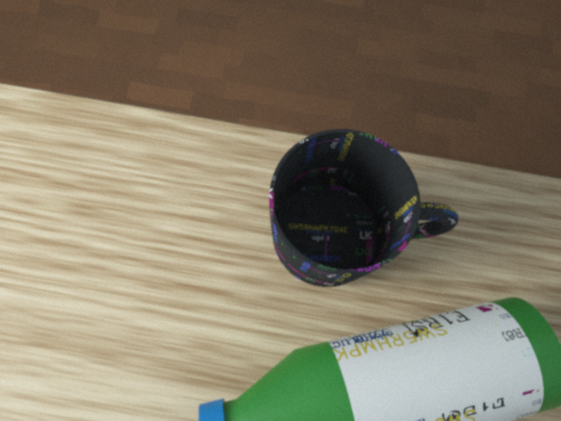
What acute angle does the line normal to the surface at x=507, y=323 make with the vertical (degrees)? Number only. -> 38
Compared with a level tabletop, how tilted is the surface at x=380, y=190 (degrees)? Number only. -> 88
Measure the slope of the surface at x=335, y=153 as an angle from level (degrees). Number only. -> 88
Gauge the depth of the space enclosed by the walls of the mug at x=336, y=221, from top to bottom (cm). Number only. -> 7.5
